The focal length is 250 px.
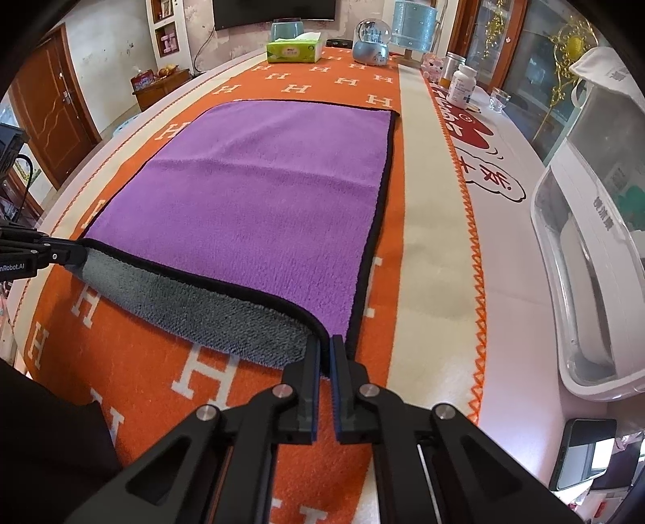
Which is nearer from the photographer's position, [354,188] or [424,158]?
[354,188]

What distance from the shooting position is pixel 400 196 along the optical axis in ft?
0.700

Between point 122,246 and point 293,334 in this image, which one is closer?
point 293,334

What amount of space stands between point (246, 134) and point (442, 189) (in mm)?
233

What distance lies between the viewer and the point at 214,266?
0.544 feet

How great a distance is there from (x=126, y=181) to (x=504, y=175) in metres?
0.512

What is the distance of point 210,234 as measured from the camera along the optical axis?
0.179 m

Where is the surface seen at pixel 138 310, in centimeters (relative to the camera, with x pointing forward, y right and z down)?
(14.0, -13.4, 2.4)

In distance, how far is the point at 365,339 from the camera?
0.151 m

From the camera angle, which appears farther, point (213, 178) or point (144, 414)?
point (213, 178)

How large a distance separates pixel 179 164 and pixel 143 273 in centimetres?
15.3

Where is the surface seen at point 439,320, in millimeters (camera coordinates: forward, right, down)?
(158, 81, 31)

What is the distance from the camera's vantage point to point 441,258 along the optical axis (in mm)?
183

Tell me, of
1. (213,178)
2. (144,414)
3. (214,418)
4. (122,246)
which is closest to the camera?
(214,418)

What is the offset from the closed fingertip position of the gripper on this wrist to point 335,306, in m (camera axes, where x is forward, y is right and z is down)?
(0.026, 0.006, -0.018)

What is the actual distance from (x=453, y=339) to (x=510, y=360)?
6.0cm

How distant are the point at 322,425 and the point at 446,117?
0.487 meters

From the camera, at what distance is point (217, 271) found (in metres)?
0.164

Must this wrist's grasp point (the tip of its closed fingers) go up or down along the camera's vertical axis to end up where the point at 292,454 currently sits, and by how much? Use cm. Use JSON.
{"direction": "down", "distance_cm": 6.6}

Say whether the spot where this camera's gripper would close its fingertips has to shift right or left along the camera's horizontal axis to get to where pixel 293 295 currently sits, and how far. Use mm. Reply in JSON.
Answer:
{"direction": "left", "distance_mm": 20}

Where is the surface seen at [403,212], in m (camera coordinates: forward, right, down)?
(0.204, 0.071, -0.057)

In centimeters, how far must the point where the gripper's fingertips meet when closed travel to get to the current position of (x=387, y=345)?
4.5

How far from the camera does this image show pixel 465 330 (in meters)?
0.154

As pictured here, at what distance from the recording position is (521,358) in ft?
0.474

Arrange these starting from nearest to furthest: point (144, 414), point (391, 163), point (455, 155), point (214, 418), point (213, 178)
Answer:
point (214, 418) → point (144, 414) → point (213, 178) → point (391, 163) → point (455, 155)

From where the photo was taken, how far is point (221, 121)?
0.894 feet

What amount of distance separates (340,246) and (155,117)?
46.2cm
